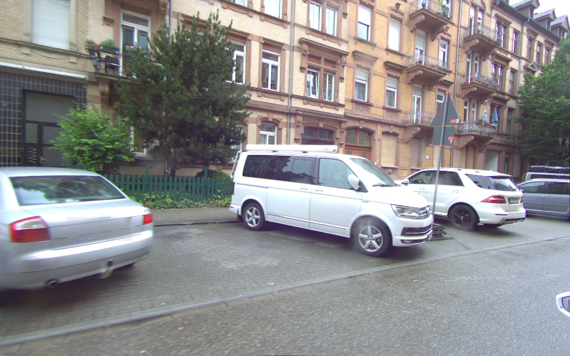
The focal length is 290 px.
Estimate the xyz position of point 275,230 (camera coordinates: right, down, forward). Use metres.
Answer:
(-0.29, 1.18, 7.15)

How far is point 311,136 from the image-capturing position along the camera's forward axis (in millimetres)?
16688

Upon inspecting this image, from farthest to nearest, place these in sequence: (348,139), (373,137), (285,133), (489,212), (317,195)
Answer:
(348,139) → (373,137) → (285,133) → (489,212) → (317,195)

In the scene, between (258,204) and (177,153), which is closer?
(258,204)

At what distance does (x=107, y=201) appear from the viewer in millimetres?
3505

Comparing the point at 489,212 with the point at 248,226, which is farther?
the point at 489,212

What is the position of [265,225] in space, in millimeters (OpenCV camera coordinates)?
(-556, 1121, 7577)

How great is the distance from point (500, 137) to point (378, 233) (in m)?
28.9

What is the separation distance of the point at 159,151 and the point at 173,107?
1554 mm

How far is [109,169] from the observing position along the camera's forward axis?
384 inches

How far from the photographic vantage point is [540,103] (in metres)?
24.6

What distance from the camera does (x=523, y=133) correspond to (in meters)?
24.7

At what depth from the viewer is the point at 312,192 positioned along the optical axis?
6.24m

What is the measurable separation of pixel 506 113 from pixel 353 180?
101 feet

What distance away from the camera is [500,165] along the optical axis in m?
27.3

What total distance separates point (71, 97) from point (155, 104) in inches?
158

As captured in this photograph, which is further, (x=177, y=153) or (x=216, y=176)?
(x=216, y=176)

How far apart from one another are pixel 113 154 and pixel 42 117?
446 centimetres

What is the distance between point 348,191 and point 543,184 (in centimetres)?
1144

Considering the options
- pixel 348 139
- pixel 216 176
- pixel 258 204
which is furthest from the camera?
pixel 348 139

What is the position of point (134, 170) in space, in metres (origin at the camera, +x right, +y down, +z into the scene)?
(-6.29, -0.40, 12.04)

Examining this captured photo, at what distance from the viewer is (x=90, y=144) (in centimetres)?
853

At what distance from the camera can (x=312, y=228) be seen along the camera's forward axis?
6263mm
